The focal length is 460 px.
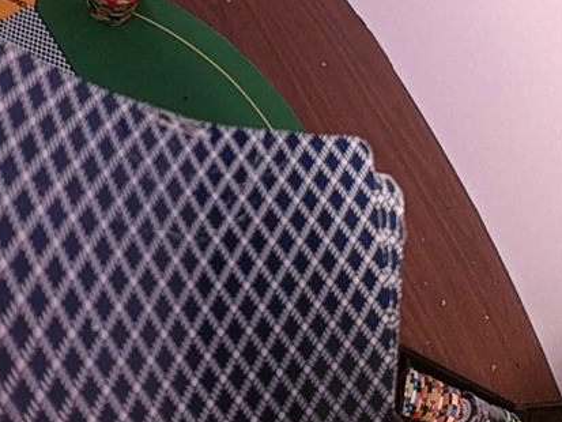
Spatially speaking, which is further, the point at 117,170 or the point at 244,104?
the point at 244,104

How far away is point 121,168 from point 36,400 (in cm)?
2.9

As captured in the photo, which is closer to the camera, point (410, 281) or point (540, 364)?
point (410, 281)

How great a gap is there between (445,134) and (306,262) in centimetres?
55.0

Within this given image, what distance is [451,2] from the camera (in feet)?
1.62

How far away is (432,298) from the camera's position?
1.448 feet

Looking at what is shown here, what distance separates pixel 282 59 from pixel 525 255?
39.4 centimetres

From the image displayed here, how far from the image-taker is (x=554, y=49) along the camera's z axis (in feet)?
1.43

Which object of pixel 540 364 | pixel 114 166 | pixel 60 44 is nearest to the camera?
pixel 114 166

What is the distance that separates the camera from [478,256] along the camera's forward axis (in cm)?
52.2

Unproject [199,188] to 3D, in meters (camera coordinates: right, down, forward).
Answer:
(-0.011, -0.003, 0.060)

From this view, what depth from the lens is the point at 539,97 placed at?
468 millimetres

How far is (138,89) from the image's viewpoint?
325mm

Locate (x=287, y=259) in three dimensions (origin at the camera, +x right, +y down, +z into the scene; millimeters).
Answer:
(1, 7, 65)

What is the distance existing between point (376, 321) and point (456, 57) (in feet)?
1.75

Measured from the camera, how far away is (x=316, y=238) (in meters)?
0.07

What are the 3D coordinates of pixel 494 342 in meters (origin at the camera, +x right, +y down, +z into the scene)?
(0.248, 0.155, 0.485)

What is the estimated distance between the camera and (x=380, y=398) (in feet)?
0.22

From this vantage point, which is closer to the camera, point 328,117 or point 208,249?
point 208,249

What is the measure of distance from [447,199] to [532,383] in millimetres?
269

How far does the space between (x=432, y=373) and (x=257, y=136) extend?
14.18 inches

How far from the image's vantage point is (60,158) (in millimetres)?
47

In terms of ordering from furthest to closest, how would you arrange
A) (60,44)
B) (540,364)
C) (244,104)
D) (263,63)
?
(540,364) → (263,63) → (244,104) → (60,44)
